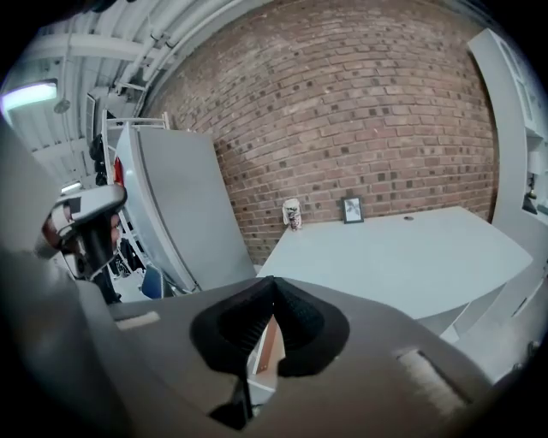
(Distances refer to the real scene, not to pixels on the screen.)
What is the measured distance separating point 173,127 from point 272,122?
101.8cm

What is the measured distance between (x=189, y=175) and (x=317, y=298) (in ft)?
2.48

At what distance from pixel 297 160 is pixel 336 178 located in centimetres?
23.3

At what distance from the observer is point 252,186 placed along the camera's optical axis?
849mm

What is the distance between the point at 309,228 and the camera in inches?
28.79

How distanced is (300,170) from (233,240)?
63.1 cm

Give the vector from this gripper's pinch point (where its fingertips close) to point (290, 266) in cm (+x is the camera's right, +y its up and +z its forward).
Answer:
(7.0, -14.3, 37.2)

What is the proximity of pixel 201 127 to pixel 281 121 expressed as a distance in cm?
63.6

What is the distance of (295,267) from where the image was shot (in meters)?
0.47

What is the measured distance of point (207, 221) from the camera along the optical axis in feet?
2.25

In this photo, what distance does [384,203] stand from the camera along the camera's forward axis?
1.941 ft

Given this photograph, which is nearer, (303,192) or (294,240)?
(294,240)

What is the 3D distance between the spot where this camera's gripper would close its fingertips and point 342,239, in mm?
542

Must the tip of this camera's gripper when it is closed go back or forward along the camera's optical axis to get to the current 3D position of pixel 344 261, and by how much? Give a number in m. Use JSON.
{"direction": "forward", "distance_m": 0.313}

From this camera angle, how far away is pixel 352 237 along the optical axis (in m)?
0.54

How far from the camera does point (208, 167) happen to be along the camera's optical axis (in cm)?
71.5

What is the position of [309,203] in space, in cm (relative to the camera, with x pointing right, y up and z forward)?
(20.9, 7.6, 75.3)

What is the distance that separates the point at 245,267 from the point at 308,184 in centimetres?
75.1

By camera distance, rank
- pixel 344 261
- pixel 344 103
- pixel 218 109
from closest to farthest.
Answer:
pixel 344 261
pixel 344 103
pixel 218 109

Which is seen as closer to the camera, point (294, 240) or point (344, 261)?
point (344, 261)

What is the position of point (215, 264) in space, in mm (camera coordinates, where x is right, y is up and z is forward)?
(-347, -289, 697)

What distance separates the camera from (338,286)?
334 millimetres

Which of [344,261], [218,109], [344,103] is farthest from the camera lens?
[218,109]

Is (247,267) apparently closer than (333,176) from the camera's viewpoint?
No

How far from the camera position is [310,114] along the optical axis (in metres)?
0.56

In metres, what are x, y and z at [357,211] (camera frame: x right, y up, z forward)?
(0.450, 0.022, 0.631)

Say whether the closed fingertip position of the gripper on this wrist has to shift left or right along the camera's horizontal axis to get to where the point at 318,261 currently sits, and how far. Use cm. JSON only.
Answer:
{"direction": "right", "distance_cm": 17.7}
